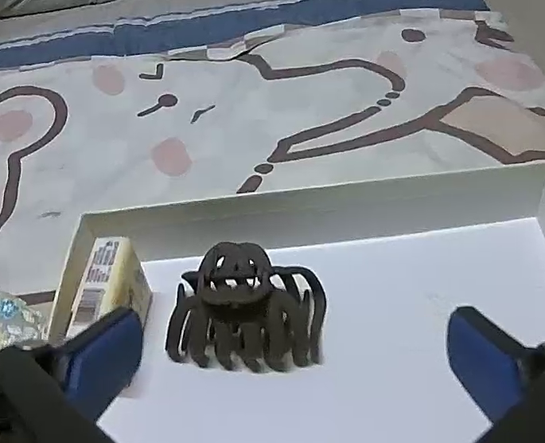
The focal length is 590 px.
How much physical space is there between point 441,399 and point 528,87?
0.303m

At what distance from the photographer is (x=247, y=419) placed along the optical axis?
1.044 ft

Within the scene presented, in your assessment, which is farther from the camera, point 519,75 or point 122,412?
point 519,75

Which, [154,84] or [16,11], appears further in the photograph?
[16,11]

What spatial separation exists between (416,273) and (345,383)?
9.0 cm

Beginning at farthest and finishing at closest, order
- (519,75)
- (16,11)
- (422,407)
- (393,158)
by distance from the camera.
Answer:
(16,11) → (519,75) → (393,158) → (422,407)

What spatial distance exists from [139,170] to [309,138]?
0.138 meters

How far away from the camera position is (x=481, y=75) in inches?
19.55

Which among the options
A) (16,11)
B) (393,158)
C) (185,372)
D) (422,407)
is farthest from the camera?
(16,11)

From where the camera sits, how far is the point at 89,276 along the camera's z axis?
330 mm

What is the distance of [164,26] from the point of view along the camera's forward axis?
0.616 meters

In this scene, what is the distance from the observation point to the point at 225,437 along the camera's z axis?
31.2 centimetres

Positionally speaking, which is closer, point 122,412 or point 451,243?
point 122,412

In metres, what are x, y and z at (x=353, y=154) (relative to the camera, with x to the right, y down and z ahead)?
(0.062, -0.051, 0.452)

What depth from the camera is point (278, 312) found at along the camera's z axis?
323mm

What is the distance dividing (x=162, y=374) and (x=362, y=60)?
340 mm

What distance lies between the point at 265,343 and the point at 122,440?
3.91 inches

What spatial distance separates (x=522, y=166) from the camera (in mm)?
365

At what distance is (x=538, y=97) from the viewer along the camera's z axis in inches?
18.52

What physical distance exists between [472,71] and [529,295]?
0.775 ft

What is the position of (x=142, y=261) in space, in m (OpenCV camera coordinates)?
(-0.089, 0.028, 0.398)

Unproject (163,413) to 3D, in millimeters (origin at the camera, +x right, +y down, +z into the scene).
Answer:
(-63, 110, 324)

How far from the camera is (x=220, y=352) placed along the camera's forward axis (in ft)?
1.086
